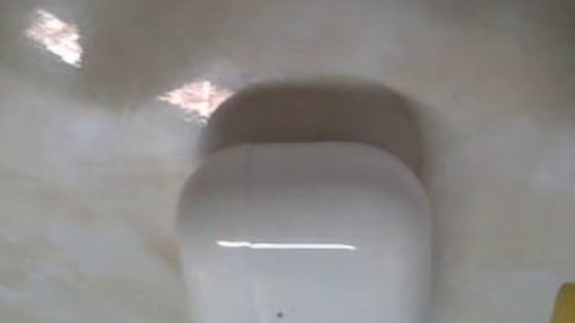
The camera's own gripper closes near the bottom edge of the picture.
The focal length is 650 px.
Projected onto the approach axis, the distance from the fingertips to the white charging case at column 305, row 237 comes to 1.6cm.
